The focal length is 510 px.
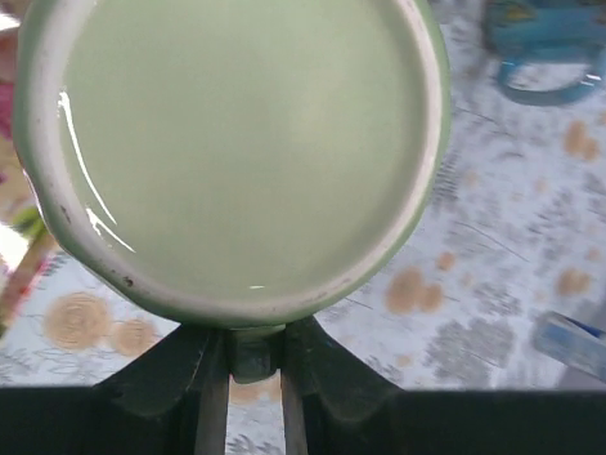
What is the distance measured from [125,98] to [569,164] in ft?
1.93

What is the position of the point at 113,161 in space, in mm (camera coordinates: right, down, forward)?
(-31, -11, 81)

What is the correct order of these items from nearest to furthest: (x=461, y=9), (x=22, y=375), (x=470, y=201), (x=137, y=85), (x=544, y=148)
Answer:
(x=137, y=85)
(x=22, y=375)
(x=461, y=9)
(x=470, y=201)
(x=544, y=148)

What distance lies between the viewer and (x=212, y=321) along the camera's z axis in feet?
0.31

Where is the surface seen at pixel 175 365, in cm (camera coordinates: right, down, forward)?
(-2.2, 2.4, 8.6)

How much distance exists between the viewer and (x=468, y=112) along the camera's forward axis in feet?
1.51

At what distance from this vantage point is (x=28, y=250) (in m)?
0.28

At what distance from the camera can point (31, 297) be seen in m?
0.29

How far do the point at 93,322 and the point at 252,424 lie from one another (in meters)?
0.17

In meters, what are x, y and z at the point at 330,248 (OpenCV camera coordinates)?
(0.005, 0.004, 0.092)

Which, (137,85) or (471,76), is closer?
(137,85)

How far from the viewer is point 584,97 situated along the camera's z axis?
38.0cm

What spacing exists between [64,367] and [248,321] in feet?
0.88

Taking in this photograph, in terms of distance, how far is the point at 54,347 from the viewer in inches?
11.95

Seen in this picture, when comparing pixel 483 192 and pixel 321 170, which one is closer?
pixel 321 170

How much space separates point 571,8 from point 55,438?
17.17 inches

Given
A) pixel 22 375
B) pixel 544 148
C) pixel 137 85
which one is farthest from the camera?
pixel 544 148

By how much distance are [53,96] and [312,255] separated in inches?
1.99

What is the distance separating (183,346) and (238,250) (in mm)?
23

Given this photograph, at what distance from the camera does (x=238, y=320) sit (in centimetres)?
9.6

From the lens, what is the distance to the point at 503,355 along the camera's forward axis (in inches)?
23.86

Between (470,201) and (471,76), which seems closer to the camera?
(471,76)

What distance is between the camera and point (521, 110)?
0.50 metres
